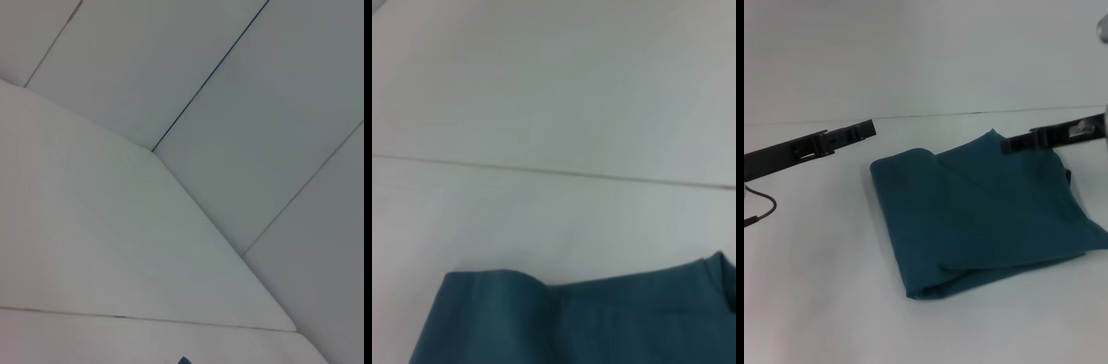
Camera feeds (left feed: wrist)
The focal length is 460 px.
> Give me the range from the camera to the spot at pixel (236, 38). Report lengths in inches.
43.1 inches
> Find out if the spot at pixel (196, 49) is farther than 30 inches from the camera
yes
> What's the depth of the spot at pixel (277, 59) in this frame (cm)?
102.3 centimetres
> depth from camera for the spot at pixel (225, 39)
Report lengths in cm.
108.0 centimetres
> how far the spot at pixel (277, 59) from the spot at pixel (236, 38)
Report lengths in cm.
12.9 centimetres
